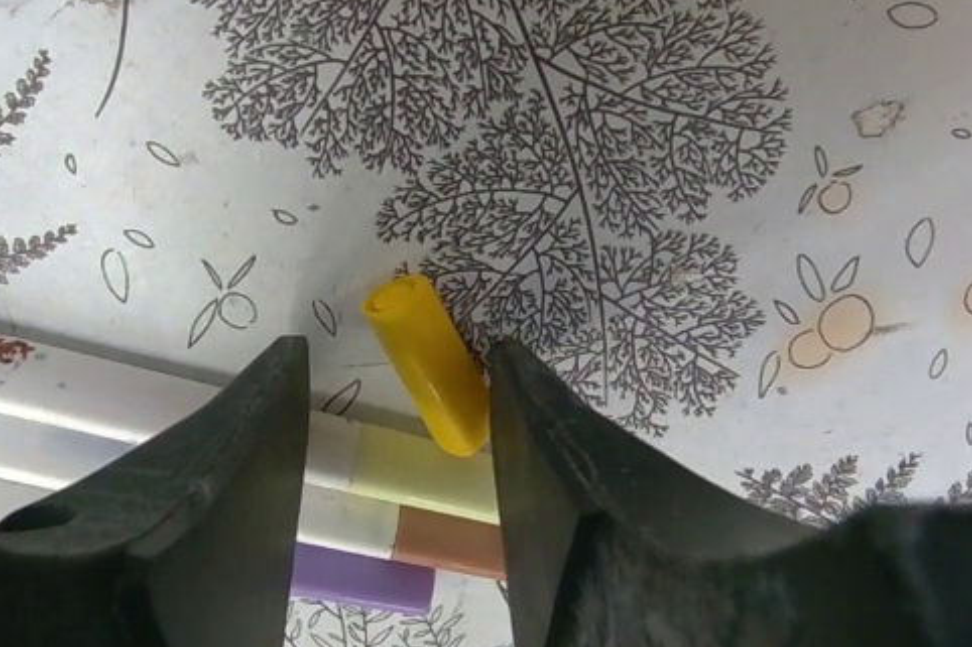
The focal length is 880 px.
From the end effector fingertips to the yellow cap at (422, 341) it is 0.2 in.
